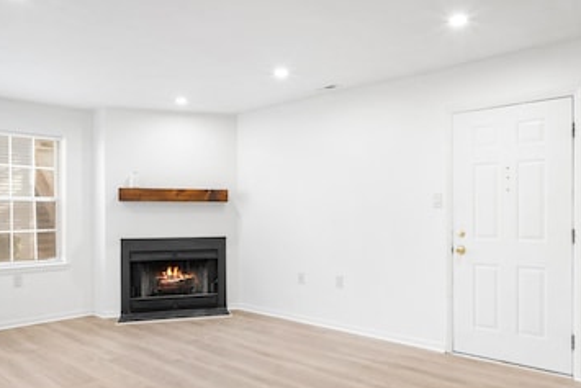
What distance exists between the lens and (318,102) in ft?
17.8

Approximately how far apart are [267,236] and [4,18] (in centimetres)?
347

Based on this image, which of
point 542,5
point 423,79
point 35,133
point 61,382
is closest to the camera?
point 542,5

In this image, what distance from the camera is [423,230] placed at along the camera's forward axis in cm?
440

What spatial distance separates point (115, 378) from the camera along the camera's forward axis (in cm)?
370

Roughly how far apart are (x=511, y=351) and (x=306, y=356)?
1717mm

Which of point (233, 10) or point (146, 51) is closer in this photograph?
point (233, 10)

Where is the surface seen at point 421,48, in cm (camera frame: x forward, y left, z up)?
(381, -104, 113)

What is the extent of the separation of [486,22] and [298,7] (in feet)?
4.19

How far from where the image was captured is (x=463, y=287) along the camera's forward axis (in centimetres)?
406

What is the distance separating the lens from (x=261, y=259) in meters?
6.05

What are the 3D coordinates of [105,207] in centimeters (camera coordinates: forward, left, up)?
(596, 220, -18)

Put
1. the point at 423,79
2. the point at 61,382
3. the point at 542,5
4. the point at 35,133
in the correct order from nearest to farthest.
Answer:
1. the point at 542,5
2. the point at 61,382
3. the point at 423,79
4. the point at 35,133

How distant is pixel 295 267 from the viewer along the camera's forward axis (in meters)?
5.62

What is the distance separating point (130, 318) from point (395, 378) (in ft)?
11.2

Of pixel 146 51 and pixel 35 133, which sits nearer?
pixel 146 51

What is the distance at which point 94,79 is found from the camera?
15.8ft

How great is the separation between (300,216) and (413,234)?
5.01ft

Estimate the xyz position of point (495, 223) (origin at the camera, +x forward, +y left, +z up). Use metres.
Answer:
(3.91, -1.71, -0.25)

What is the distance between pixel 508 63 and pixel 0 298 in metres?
5.65

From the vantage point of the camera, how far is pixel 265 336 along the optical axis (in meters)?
4.87

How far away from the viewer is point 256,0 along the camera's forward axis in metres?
3.07

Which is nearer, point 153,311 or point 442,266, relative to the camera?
point 442,266
